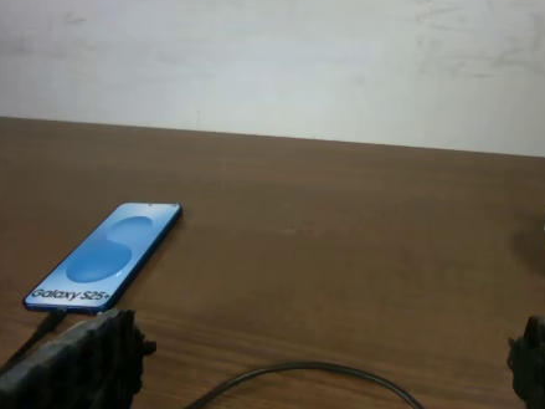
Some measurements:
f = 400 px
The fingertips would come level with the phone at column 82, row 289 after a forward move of 0.20 meters.
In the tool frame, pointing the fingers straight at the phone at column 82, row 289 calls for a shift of 0.21 meters left and 0.15 meters down.
